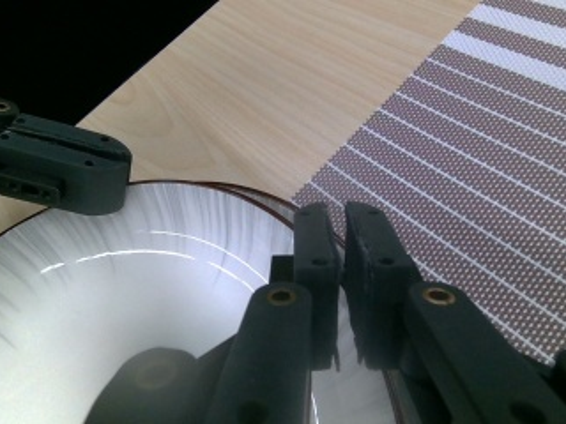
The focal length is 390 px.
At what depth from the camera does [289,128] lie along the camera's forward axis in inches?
7.96

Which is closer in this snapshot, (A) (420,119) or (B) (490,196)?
(B) (490,196)

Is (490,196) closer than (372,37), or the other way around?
(490,196)

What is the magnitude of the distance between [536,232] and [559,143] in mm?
42

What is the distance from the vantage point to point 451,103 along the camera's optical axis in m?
0.176

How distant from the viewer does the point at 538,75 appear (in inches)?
6.60

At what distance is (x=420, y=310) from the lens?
0.064 m

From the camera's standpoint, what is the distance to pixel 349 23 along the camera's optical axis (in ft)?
0.733

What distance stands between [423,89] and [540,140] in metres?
0.058

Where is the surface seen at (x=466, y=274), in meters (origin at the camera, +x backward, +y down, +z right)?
(-0.141, 0.024, 0.069)

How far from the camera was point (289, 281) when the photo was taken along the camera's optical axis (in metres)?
0.079

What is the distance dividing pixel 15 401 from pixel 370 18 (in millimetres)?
255

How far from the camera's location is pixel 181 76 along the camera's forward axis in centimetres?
25.2

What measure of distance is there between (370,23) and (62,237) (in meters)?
0.192

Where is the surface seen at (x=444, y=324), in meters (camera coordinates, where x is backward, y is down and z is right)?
(-0.060, 0.018, 0.026)

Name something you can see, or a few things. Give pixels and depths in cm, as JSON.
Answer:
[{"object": "bowl", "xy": [105, 292], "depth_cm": 16.8}]

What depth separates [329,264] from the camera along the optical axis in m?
0.077
